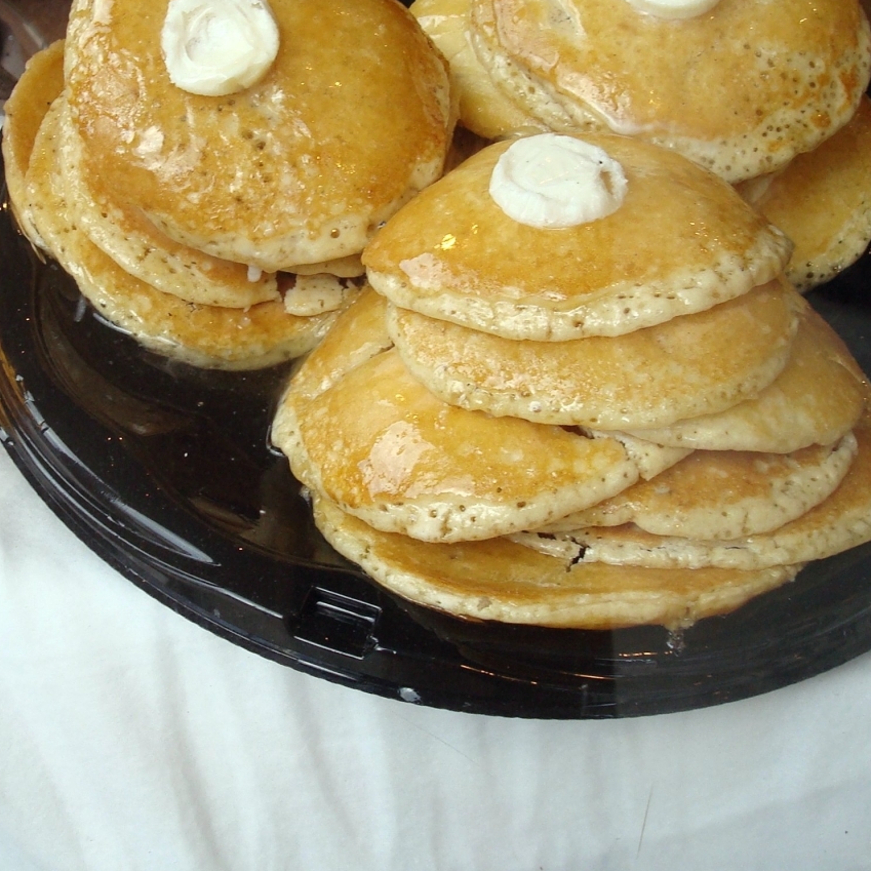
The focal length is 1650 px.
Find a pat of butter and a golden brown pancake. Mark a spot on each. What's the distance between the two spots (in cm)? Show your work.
Pat of butter: at (556, 182), depth ≈ 52.6 cm
Golden brown pancake: at (537, 581), depth ≈ 53.0 cm
Offset in the image plane ≈ 12.8 cm
Depth offset = 53.0 - 52.6 = 0.4 cm
Distance = √(offset in the image plane² + depth offset²) = √(12.8² + 0.4²) = 12.8 cm
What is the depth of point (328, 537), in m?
0.553
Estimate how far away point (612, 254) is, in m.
0.512
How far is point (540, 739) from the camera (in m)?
0.564
